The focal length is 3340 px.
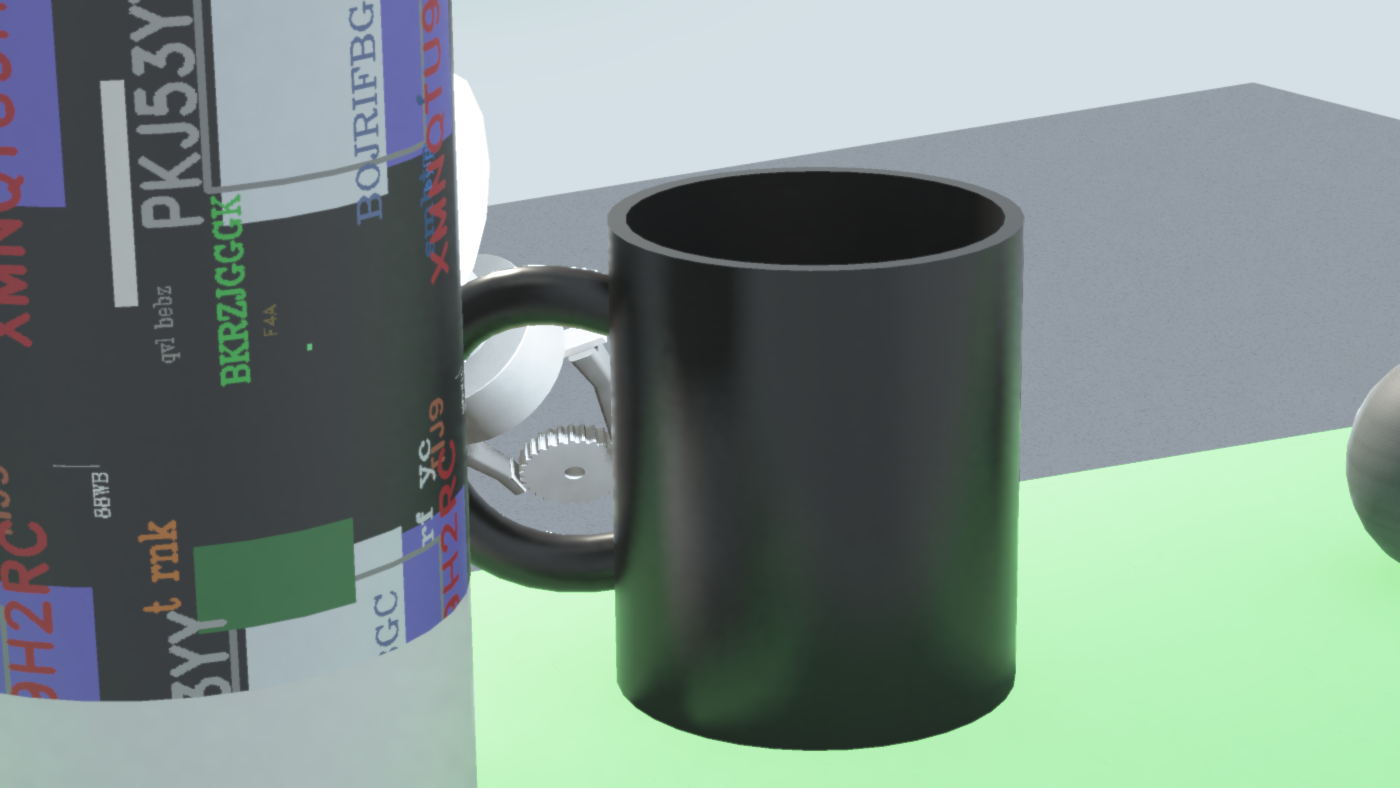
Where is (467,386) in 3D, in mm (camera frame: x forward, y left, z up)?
(1531, 107, 3)

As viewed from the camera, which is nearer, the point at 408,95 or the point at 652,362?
the point at 408,95

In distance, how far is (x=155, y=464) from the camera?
0.44 metres

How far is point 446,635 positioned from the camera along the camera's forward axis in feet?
1.56

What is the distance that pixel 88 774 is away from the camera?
450 mm

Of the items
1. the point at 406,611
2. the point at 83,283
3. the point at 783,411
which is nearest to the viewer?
the point at 83,283

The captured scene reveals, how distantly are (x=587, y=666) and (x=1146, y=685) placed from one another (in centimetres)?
9.3

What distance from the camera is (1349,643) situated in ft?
1.87

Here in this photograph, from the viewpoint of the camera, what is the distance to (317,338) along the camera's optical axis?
1.448ft

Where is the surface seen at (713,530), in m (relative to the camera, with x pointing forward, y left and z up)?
(0.521, -0.002, -0.021)

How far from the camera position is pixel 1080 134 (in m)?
6.83

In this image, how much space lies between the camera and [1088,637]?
57.3cm

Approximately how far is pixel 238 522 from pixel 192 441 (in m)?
0.01

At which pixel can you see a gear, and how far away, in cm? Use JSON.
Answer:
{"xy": [568, 464], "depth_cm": 164.1}

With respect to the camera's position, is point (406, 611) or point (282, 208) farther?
point (406, 611)

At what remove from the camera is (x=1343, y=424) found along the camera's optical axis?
4981mm

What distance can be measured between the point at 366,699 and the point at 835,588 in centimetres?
9.0

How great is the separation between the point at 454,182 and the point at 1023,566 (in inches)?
6.98
